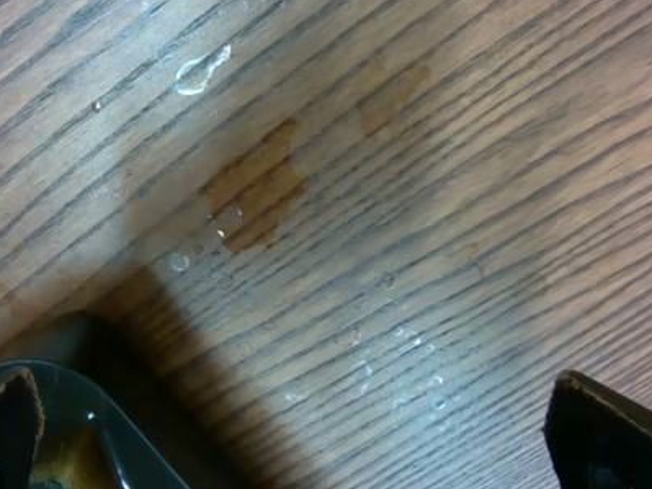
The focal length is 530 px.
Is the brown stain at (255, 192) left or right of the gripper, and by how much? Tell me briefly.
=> Something like 1.2 centimeters left.
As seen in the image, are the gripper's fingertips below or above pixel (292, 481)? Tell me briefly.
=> In the image, the gripper's fingertips are above pixel (292, 481).
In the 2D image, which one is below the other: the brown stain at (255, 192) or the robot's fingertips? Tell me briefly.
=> The robot's fingertips appear below the brown stain at (255, 192) in the 2D image.
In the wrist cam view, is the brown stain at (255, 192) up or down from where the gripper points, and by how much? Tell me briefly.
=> Offset is 0.2 centimeters up.
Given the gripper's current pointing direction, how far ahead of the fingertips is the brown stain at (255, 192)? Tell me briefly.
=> Around 8.9 centimeters to go.
